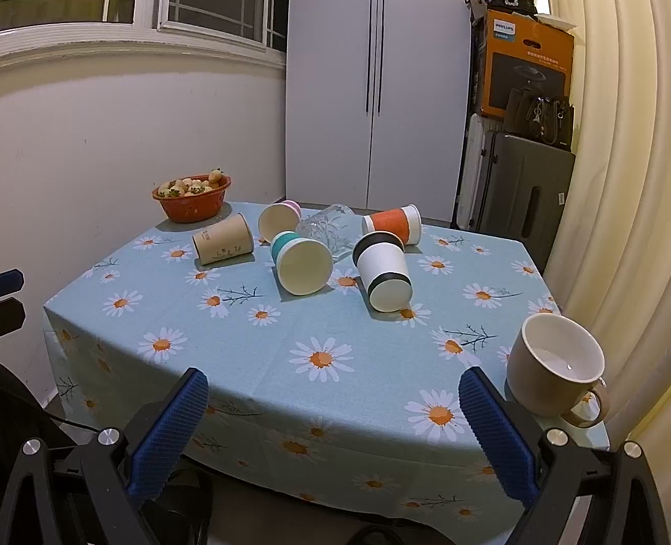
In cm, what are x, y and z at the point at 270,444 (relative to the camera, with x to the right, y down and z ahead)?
(-7.0, 18.4, 29.8)

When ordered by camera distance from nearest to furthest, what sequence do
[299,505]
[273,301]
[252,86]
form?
1. [273,301]
2. [299,505]
3. [252,86]

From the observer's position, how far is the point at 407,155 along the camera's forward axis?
1613 millimetres

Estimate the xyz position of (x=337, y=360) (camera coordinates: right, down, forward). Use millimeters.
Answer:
(2, 91, 316)

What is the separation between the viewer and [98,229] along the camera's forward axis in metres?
0.70

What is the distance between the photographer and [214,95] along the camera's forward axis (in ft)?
3.52

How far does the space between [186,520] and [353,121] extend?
1.79 metres

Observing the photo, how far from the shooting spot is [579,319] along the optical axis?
3.015 ft

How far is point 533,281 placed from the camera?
1.534ft

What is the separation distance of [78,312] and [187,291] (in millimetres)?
185

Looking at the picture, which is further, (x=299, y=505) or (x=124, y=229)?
(x=124, y=229)

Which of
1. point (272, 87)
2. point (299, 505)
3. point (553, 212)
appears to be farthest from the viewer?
point (272, 87)

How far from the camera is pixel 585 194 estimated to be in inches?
35.53

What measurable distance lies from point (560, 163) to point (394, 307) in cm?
110.5

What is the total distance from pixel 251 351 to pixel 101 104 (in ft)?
2.68

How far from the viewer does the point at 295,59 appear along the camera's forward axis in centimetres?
147.7

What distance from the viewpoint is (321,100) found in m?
1.57

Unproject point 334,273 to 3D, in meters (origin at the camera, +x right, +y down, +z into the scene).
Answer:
(-0.001, 0.001, 0.467)

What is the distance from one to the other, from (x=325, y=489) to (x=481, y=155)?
1.43 meters

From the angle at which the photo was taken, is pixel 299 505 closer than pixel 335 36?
Yes

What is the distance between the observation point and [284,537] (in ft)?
1.43

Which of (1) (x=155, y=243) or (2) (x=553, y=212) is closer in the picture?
(1) (x=155, y=243)

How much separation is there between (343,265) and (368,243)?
80 mm
